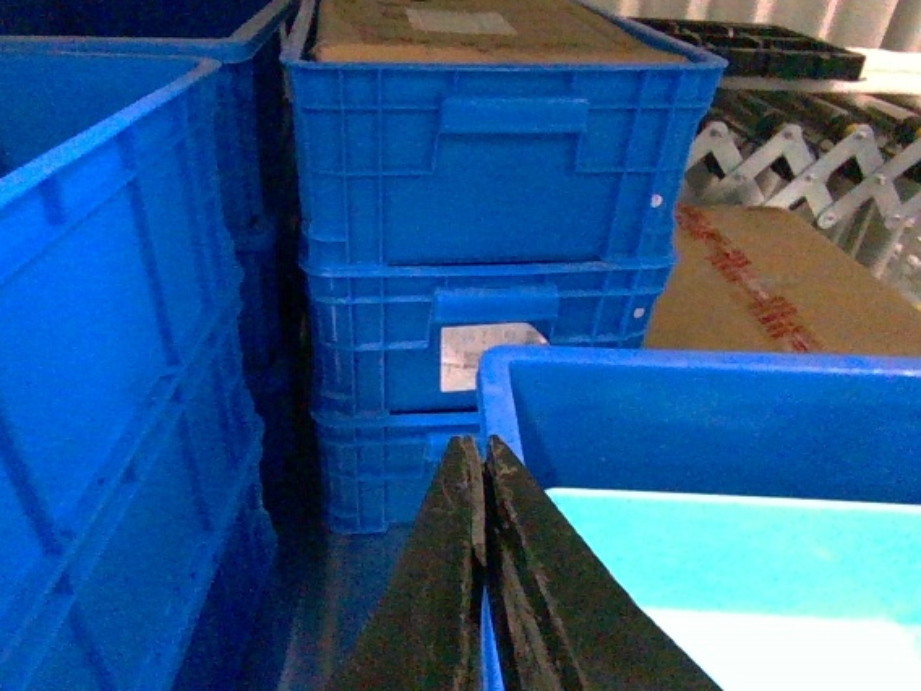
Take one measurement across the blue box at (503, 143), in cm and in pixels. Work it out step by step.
Physical span: about 29.9 cm
Opposite edges: (295, 129), (687, 156)
Span in the image = sqrt((687 - 295)^2 + (156 - 129)^2) = 393 px
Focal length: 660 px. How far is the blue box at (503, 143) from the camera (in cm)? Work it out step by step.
Depth = focal length * physical span / span in the image = 660 * 29.9 / 393 = 50.2 cm
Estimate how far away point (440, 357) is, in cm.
57.2
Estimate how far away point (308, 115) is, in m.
0.459
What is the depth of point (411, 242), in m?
0.516
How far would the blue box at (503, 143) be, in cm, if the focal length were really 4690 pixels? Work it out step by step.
Depth = focal length * physical span / span in the image = 4690 * 29.9 / 393 = 356.8 cm
